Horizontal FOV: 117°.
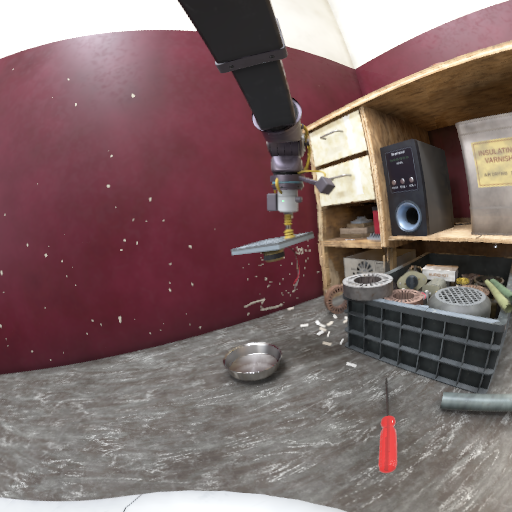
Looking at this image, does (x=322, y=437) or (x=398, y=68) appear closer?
(x=322, y=437)

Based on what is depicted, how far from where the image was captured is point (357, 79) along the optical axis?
1161 mm

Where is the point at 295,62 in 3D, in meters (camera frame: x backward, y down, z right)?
(-0.965, -0.953, 0.195)

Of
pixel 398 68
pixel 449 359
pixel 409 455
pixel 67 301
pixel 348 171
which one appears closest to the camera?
pixel 409 455

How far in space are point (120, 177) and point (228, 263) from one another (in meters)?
0.481

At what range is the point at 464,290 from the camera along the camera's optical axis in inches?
16.91

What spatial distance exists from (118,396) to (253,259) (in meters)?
0.650

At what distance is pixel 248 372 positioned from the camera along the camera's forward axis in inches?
22.53

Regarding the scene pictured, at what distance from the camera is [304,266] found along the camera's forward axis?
1039mm

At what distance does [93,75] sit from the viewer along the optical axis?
1.982ft

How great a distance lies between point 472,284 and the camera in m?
0.547

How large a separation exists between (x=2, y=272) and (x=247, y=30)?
3.123ft

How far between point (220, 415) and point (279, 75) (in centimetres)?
58.6

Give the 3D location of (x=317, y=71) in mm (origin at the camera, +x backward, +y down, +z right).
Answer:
(-1026, -957, 319)

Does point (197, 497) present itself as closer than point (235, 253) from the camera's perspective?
Yes

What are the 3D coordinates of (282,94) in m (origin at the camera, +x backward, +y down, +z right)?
(-0.284, -0.215, 0.035)

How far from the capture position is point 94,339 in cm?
69.1

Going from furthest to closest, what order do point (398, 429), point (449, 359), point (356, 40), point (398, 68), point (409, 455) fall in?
point (356, 40)
point (398, 68)
point (449, 359)
point (398, 429)
point (409, 455)

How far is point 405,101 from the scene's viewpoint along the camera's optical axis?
61.8cm

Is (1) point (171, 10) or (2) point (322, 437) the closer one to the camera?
(2) point (322, 437)

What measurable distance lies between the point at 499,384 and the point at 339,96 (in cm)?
137.6

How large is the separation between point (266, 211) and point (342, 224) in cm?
37.6

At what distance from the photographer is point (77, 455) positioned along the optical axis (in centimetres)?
28.4
